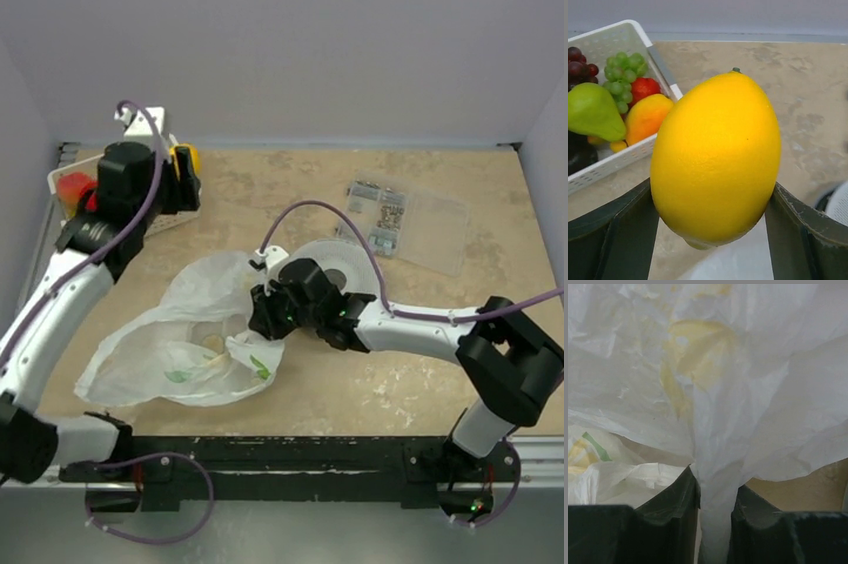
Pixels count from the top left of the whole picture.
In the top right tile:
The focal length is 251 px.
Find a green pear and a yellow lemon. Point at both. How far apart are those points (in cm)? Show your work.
Green pear: pixel (589, 111), depth ≈ 31.6 cm
Yellow lemon: pixel (715, 154), depth ≈ 10.1 cm
Gap in the image plane ≈ 17.6 cm
Depth gap = 31.6 − 10.1 = 21.5 cm
Straight-line distance = √(gap in the image plane² + depth gap²) = √(17.6² + 21.5²) = 27.8 cm
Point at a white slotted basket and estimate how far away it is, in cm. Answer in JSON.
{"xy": [615, 162], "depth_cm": 35.8}
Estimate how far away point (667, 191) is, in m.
0.11
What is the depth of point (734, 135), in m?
0.10
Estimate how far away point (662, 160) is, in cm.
10.8
